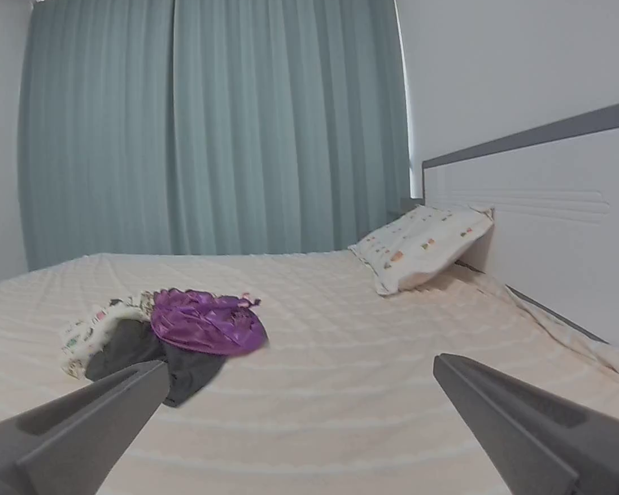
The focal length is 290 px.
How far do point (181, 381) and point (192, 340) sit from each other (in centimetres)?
10.2

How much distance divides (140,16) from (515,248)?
2711mm

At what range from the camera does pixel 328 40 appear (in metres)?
1.64

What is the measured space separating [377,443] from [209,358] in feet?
1.14

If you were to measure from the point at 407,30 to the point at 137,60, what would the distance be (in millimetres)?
1899

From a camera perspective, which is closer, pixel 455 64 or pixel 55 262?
pixel 455 64

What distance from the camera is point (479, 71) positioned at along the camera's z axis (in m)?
0.79

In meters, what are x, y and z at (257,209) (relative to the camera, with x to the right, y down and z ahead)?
(-0.335, -0.242, 1.866)

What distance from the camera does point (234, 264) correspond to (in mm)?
1338

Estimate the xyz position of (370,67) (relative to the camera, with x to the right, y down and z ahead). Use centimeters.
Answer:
(41.3, -115.5, 167.0)

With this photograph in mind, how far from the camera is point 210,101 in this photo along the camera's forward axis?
5.705ft

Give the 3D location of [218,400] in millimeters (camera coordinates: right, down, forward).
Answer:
(-145, 252, 439)

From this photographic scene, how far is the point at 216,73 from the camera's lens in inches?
66.92

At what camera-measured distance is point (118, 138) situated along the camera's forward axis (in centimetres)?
181.0

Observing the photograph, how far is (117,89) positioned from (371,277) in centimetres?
221.9

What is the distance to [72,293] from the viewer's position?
2.917 ft

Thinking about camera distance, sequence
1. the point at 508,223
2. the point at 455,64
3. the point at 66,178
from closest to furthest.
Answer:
the point at 508,223 < the point at 455,64 < the point at 66,178

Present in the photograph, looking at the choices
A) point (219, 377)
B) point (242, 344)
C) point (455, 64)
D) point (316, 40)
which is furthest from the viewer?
point (316, 40)

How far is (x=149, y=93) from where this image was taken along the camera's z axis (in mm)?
1735

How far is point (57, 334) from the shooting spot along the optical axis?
1.934 ft

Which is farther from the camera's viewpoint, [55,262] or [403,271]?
[55,262]

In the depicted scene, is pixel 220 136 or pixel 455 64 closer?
pixel 455 64

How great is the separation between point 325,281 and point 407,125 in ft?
4.05
